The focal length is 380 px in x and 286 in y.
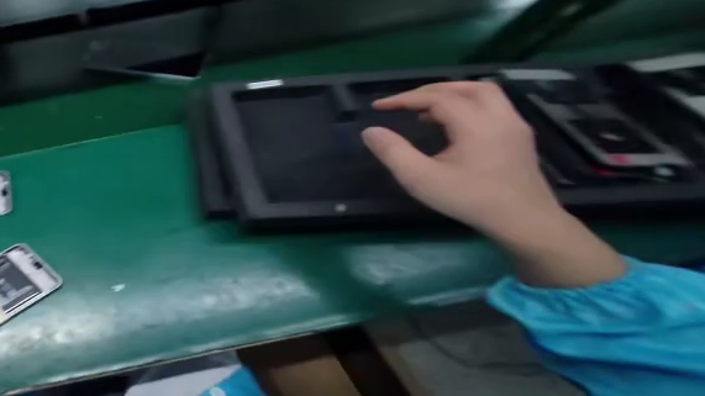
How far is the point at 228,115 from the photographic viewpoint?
1.396ft

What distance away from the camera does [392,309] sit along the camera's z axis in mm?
490

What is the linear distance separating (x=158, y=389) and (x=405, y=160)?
1.476 ft

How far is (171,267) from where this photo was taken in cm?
36.3

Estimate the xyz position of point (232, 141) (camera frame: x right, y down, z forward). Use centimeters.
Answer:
(-9.3, -7.8, 40.8)

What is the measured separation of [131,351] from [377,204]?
0.913ft

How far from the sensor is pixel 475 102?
0.37 meters

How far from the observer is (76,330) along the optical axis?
0.949 feet

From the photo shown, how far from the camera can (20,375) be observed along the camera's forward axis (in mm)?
246

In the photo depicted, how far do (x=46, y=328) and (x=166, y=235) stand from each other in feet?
0.56

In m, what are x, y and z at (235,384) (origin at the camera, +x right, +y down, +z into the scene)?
(-0.111, 0.321, 0.513)

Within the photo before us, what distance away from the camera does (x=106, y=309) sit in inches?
12.27

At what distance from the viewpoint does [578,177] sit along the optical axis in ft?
1.74

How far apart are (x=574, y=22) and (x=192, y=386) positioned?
66.7cm

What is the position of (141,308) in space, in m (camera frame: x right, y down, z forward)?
(-0.156, 0.136, 0.328)

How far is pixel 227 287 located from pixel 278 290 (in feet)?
0.15

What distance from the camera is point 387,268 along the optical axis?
47.3 centimetres
